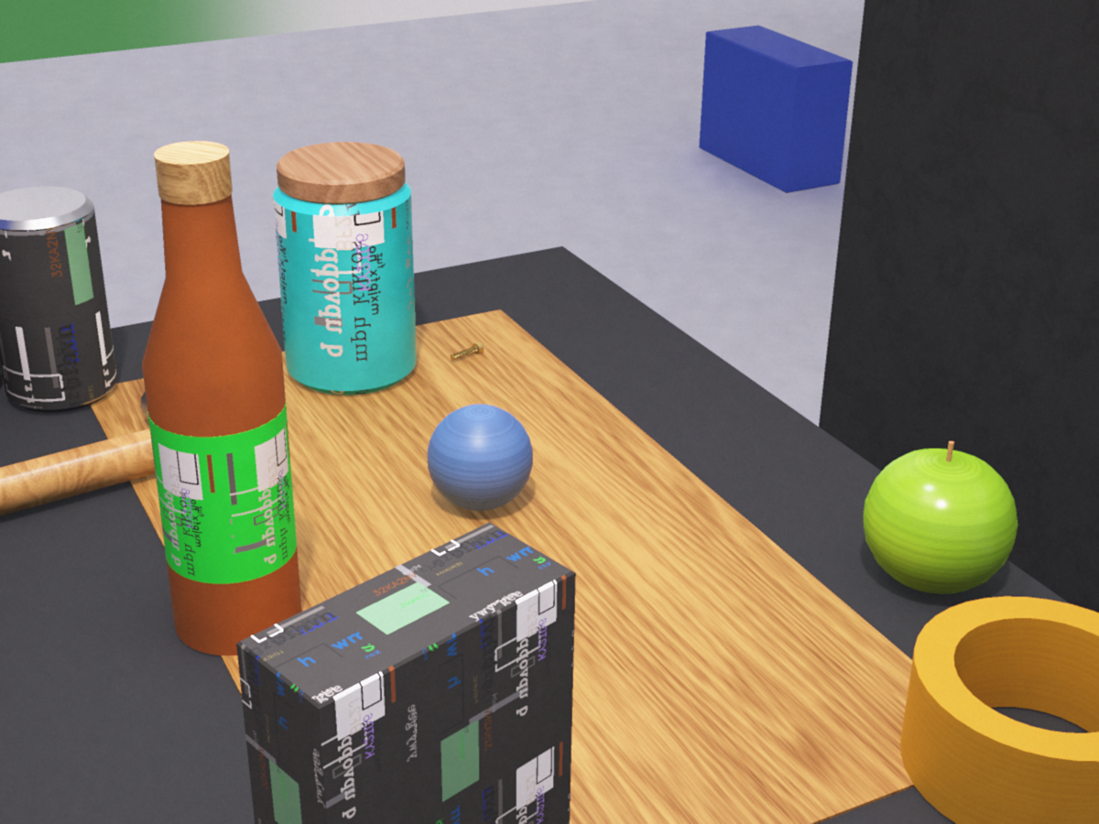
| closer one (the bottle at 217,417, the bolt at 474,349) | the bottle |
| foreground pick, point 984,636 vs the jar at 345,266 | point 984,636 |
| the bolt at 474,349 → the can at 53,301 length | 26.3 centimeters |
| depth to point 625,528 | 79.9 centimeters |
